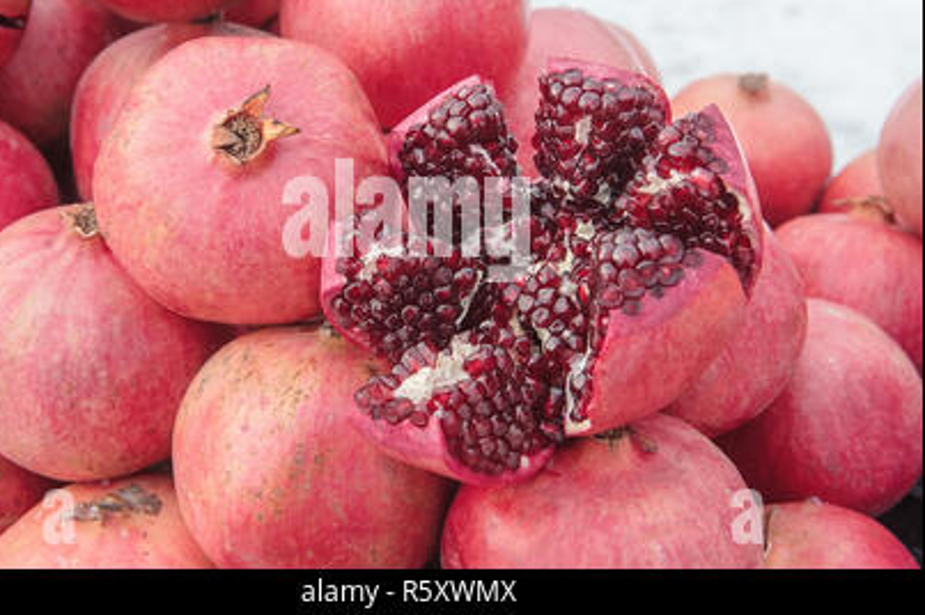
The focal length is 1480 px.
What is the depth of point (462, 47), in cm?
48.2
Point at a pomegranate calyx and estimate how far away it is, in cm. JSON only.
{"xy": [118, 505], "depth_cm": 45.2}
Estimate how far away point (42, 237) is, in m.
0.47
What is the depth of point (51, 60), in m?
0.56
